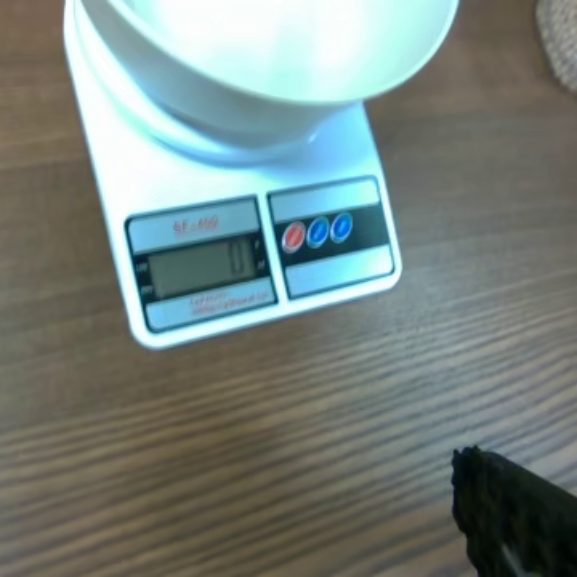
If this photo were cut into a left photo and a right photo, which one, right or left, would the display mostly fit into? left
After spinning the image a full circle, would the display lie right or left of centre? left
